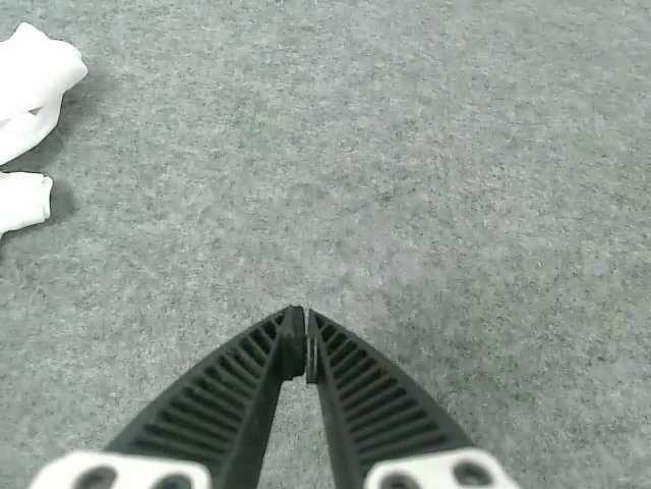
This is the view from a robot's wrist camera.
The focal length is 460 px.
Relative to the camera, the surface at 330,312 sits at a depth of ten inches.
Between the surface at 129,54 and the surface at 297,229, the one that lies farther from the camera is the surface at 129,54.
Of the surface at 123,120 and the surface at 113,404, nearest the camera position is the surface at 113,404.
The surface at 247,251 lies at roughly ten inches from the camera.
